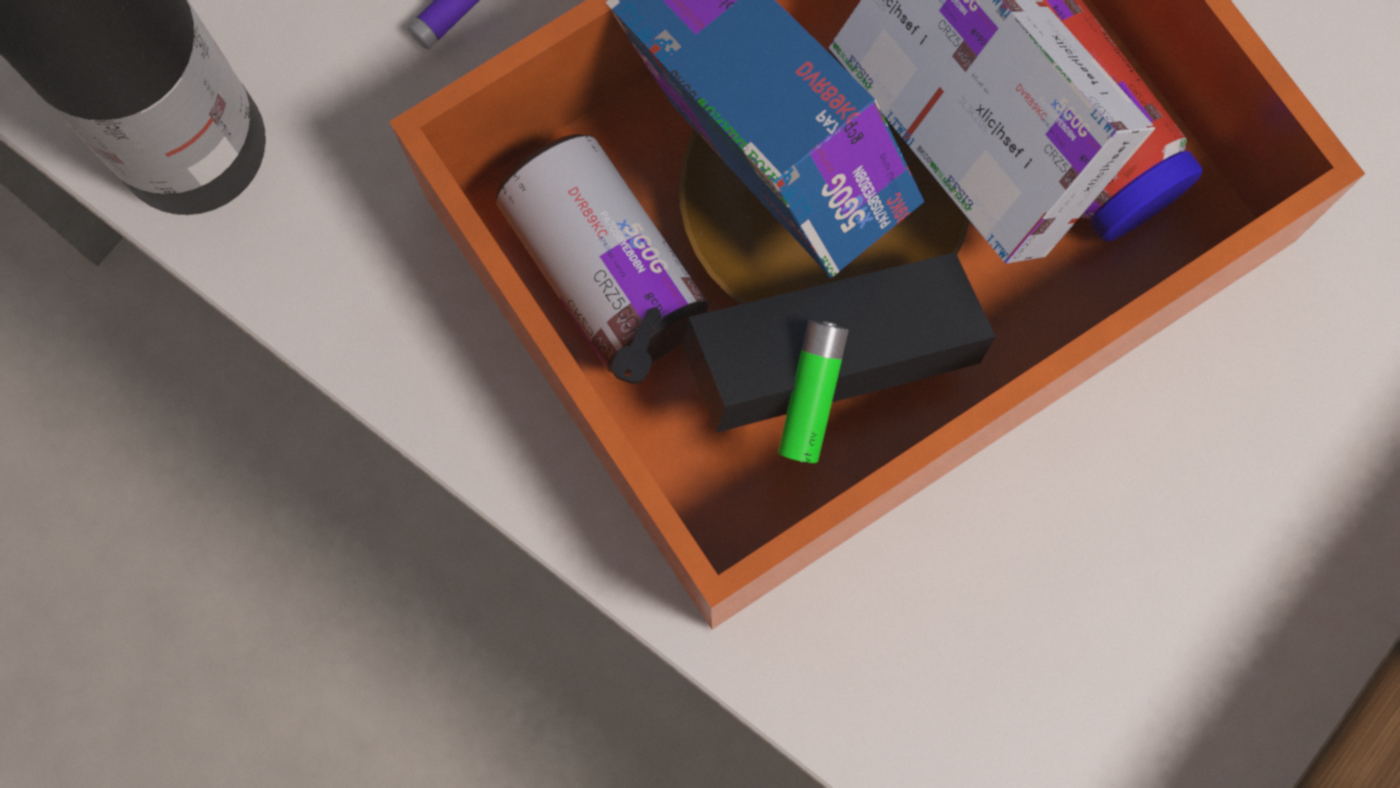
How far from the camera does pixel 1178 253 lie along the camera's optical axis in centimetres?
108.0

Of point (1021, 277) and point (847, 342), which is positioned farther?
point (1021, 277)

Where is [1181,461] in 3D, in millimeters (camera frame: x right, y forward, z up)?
(268, 1057, -38)

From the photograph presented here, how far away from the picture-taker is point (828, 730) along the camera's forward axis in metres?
1.028

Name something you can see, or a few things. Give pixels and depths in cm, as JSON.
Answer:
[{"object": "block", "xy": [879, 348], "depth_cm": 98.3}, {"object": "battery", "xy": [813, 391], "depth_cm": 95.9}]

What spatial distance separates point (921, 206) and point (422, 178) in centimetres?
28.2

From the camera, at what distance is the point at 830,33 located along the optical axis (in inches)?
43.67

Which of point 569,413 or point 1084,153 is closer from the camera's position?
point 1084,153

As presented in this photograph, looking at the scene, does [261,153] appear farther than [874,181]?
Yes

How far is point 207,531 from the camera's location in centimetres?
176.3

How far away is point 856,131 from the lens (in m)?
0.914

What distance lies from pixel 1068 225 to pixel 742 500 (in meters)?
0.232

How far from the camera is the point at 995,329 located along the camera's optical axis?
1071 mm

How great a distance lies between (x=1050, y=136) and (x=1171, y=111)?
17.2cm

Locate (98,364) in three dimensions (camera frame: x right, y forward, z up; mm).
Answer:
(-570, 1797, 28)

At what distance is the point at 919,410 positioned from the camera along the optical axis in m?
1.061

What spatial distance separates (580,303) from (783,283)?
12.2 cm

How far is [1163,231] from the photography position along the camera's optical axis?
3.551ft
